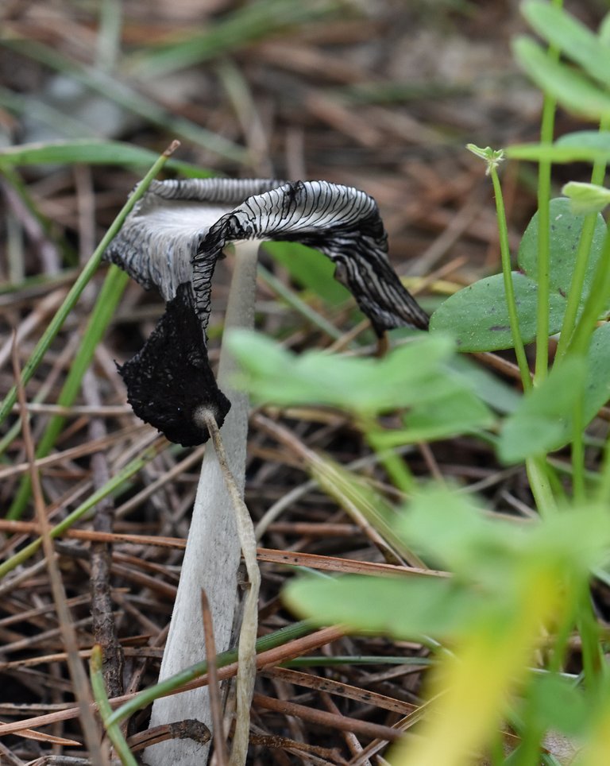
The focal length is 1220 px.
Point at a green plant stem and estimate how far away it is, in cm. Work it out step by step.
Pixel: (543, 244)
Edge pixels: (538, 382), (550, 48)
Apparent size = √((550 - 538)² + (382 - 48)²) = 334 px
Physical size ≈ 5.4 cm
Depth = focal length × physical size / apparent size = 1220 × 5.4 / 334 = 19.7 cm
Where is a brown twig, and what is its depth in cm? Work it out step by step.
Pixel: (57, 588)
Edge pixels: (13, 350), (95, 763)
Apparent size = √((95 - 13)² + (763 - 350)²) = 421 px
Physical size ≈ 6.2 cm
Depth = focal length × physical size / apparent size = 1220 × 6.2 / 421 = 18.0 cm
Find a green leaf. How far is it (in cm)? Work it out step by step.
Pixel: (343, 375)
Edge pixels: (241, 372), (462, 383)
Apparent size = √((462 - 241)² + (383 - 372)²) = 221 px
Physical size ≈ 2.6 cm
Depth = focal length × physical size / apparent size = 1220 × 2.6 / 221 = 14.4 cm
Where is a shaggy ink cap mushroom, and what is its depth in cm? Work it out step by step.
Pixel: (193, 254)
Edge pixels: (119, 366), (372, 199)
Apparent size = √((372 - 119)² + (366 - 199)²) = 303 px
Physical size ≈ 5.2 cm
Depth = focal length × physical size / apparent size = 1220 × 5.2 / 303 = 20.9 cm
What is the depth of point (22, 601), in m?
0.256
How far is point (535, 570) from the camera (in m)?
0.136
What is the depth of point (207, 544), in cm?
21.6
